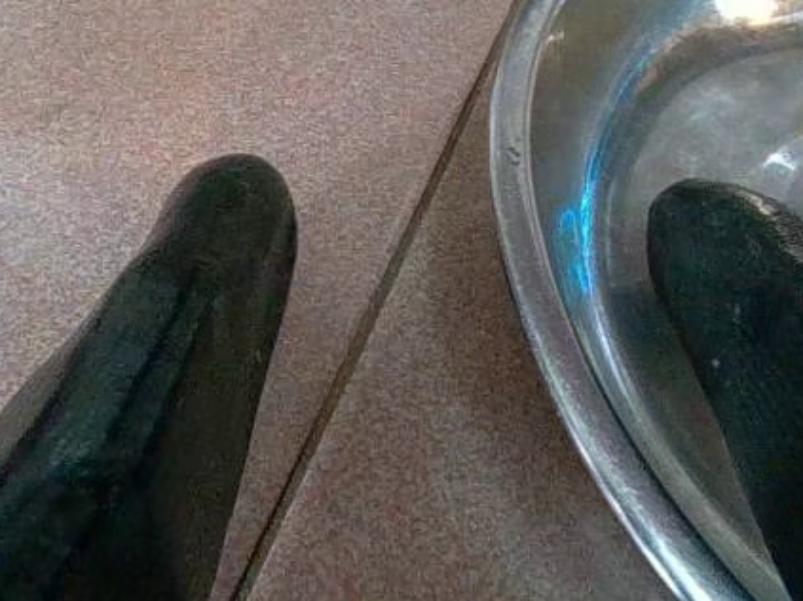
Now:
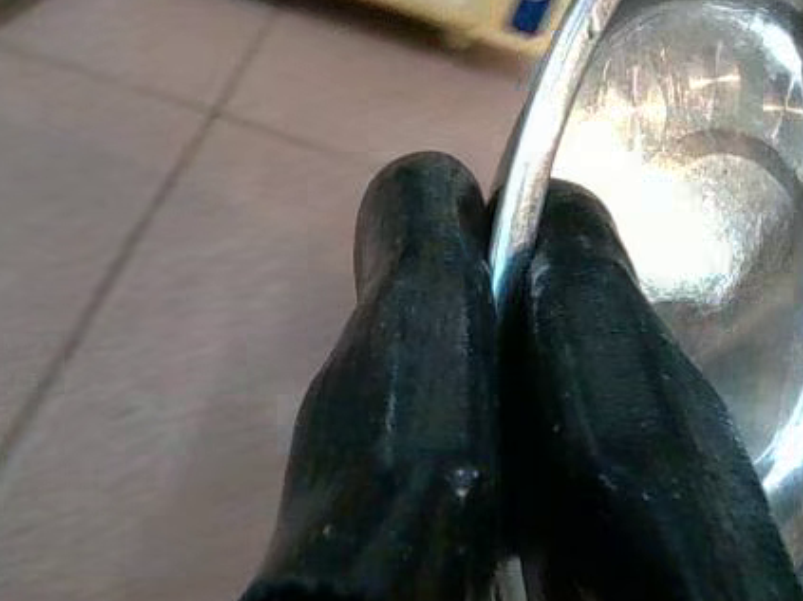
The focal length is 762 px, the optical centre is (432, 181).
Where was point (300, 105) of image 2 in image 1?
out of view
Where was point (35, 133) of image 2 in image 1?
out of view
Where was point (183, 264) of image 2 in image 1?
hidden
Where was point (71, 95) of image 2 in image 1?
out of view
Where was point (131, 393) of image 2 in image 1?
hidden
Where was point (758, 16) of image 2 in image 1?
out of view
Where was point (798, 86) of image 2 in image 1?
out of view
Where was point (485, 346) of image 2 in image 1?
on the gripper
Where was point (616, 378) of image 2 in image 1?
on the gripper
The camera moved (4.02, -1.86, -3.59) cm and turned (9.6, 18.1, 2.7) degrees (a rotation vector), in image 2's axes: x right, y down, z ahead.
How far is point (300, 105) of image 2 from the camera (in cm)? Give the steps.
In image 1: out of view, so can't triangulate
Estimated depth ≈ 29.8 cm
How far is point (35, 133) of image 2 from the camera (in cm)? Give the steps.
In image 1: out of view, so can't triangulate
Estimated depth ≈ 23.0 cm
